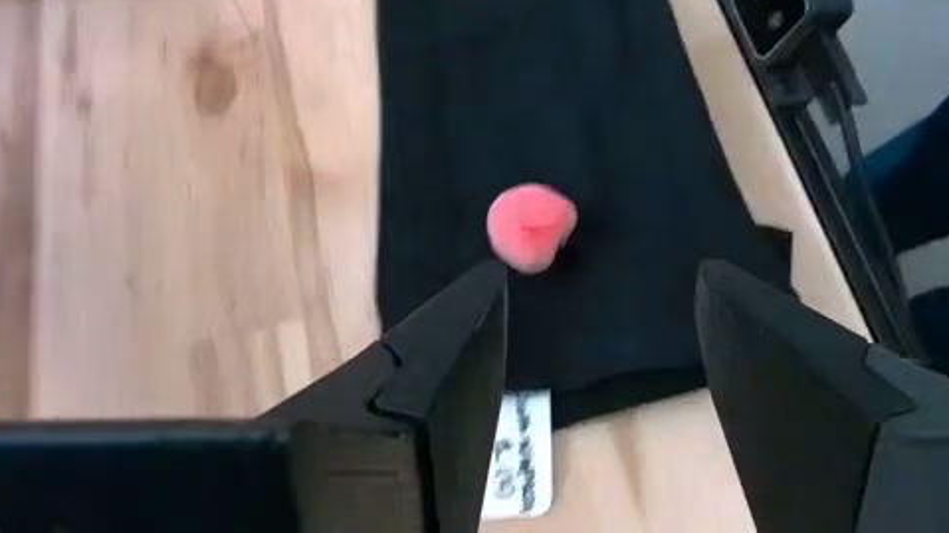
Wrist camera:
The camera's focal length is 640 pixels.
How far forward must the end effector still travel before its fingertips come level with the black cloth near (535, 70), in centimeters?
20.2 centimeters.
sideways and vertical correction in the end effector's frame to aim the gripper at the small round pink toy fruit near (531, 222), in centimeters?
Left 1.9 centimeters and down 4.1 centimeters.
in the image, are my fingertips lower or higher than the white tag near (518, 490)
Higher.
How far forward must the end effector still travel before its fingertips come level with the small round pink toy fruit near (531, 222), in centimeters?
12.5 centimeters.
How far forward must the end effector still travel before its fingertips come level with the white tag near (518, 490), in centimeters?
8.2 centimeters.
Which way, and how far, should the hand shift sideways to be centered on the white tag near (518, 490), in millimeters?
Left 24 millimeters.
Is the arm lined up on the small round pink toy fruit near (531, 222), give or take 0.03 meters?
No.
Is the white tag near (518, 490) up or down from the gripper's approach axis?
Down.
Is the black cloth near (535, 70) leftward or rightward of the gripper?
Left.
